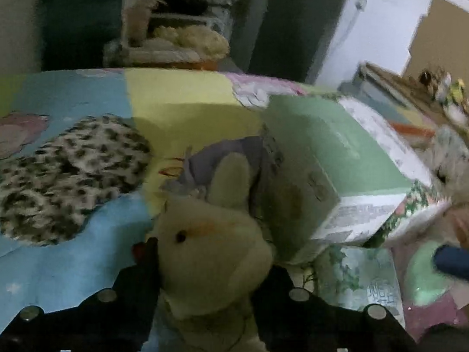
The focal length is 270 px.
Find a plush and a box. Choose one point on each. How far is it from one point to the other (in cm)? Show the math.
Plush: at (215, 257), depth ≈ 8.7 cm
Box: at (331, 184), depth ≈ 10.9 cm
Offset across the image ≈ 5.8 cm
Depth offset = 10.9 - 8.7 = 2.2 cm
Total distance = √(offset across the image² + depth offset²) = √(5.8² + 2.2²) = 6.2 cm
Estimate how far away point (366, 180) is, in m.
0.12
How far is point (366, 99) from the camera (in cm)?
41.8
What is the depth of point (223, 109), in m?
0.27
